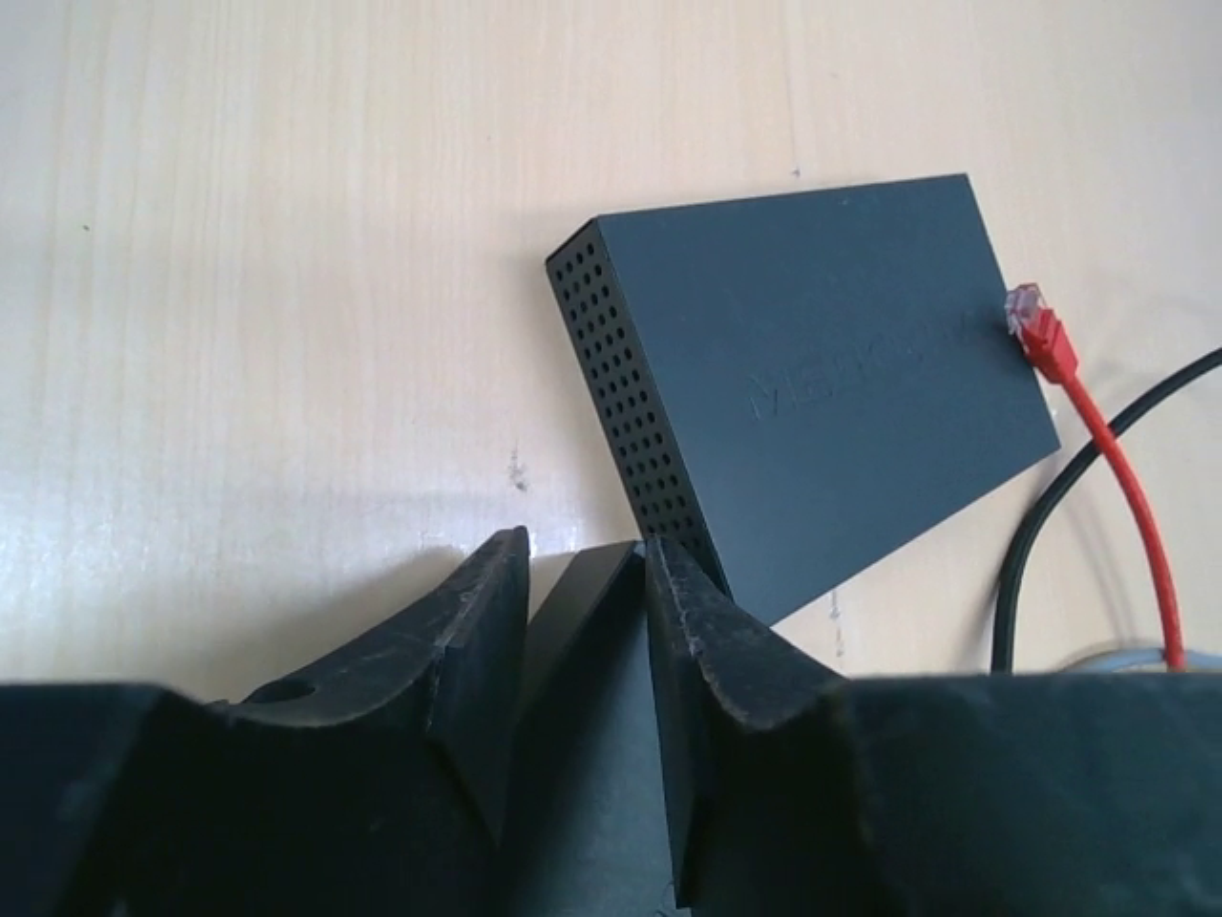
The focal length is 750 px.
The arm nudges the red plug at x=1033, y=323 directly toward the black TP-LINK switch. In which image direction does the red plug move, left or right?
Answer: Left.
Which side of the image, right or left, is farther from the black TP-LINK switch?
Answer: Left.
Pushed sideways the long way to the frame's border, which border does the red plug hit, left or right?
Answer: Left.
